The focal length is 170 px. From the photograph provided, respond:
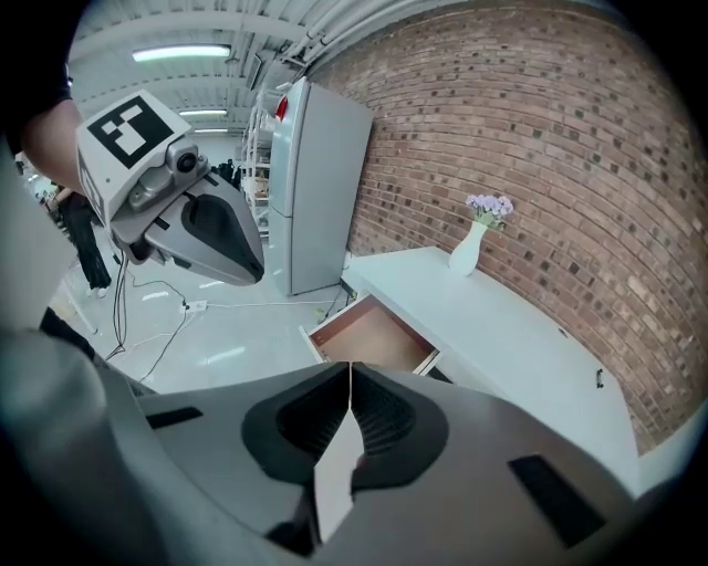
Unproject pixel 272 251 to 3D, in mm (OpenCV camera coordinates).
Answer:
(-717, -264, 1409)

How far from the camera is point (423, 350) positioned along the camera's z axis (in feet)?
1.698

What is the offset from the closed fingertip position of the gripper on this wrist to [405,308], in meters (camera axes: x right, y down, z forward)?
(0.128, 0.012, 0.265)

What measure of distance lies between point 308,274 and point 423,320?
1.160 meters

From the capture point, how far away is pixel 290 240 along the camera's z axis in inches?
43.69

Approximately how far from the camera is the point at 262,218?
205.4 cm

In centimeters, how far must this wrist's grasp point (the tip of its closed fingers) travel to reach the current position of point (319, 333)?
45.7

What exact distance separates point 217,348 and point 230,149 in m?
8.069

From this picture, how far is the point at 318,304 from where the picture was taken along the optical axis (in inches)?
54.38

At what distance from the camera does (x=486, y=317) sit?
1.297ft

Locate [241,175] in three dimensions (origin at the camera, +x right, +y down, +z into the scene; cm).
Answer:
(-294.0, -280.6, 352.8)

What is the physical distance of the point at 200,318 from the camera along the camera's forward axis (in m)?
0.956

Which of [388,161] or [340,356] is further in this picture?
[388,161]

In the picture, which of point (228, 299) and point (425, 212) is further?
point (228, 299)

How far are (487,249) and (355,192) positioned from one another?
97.7 centimetres

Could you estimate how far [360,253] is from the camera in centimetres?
142.9

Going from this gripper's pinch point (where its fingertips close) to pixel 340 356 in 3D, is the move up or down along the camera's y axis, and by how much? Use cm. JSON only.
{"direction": "down", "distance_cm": 21.0}

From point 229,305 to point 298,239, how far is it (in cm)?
75.7

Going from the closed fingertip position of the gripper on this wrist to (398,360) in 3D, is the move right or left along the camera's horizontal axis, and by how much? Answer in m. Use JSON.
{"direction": "right", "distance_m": 0.160}

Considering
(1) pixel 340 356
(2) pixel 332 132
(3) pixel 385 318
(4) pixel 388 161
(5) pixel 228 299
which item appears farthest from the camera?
(5) pixel 228 299

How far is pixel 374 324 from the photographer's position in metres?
0.618

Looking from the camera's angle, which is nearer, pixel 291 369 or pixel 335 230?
pixel 291 369

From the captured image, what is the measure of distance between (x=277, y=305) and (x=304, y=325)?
30.2cm

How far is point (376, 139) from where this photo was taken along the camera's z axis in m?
1.021

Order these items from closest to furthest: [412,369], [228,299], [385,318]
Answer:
[412,369] < [385,318] < [228,299]

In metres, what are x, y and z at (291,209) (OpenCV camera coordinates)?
(-0.393, -0.459, 0.995)

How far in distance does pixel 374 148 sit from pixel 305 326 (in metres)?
1.417
